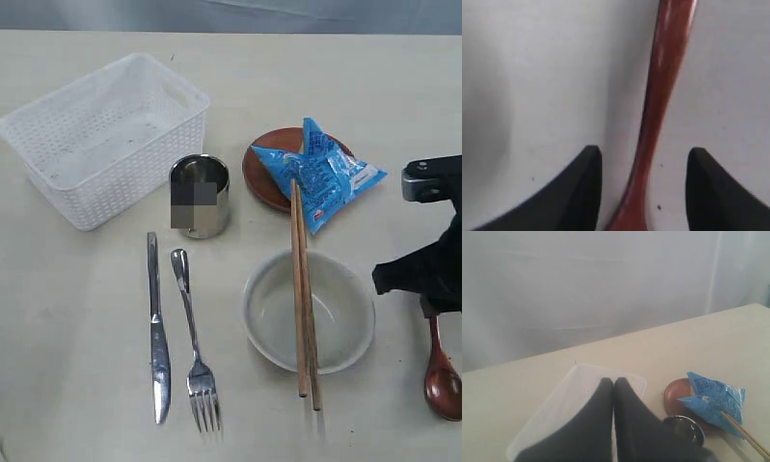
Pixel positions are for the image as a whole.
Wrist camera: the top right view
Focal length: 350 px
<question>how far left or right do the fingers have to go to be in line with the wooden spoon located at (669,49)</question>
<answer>Right 0.5 inches.</answer>
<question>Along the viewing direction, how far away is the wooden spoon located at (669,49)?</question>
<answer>5.6 inches.</answer>
